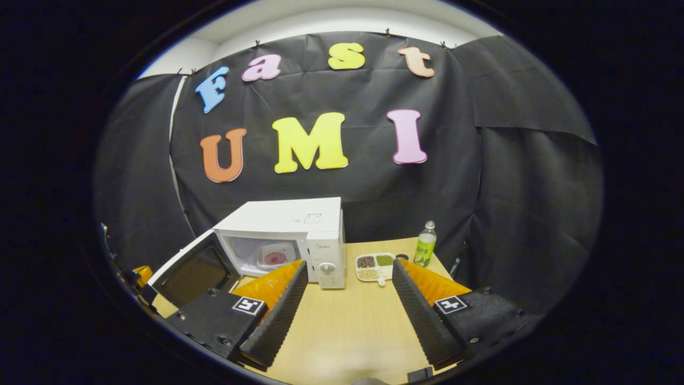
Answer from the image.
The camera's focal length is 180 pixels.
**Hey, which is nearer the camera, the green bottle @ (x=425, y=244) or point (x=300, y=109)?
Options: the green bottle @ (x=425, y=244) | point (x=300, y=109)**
the green bottle @ (x=425, y=244)

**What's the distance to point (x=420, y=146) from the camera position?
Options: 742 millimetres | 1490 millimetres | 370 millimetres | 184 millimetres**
742 millimetres

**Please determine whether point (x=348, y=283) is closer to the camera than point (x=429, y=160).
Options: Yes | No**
Yes

